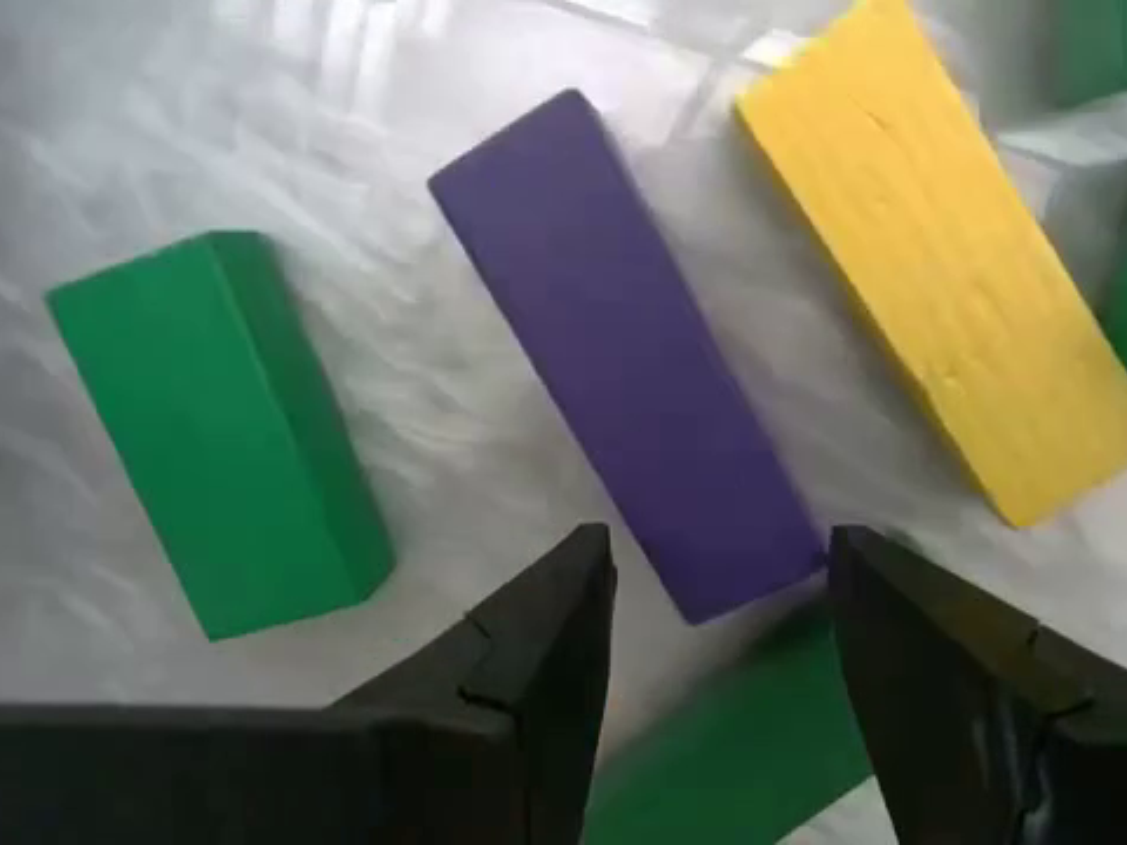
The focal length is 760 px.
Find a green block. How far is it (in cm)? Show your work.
Location: (181, 329)
Edges: (151, 256), (304, 617)
Size in pixels = √((304 − 151)² + (617 − 256)²) = 392 px
Physical size ≈ 6.0 cm
Distance = focal length × physical size ÷ size in pixels = 760 × 6.0 ÷ 392 = 11.6 cm
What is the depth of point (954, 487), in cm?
12.6
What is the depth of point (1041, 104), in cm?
11.1
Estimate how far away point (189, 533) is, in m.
0.119
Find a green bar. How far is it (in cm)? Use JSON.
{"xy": [750, 761], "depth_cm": 12.4}
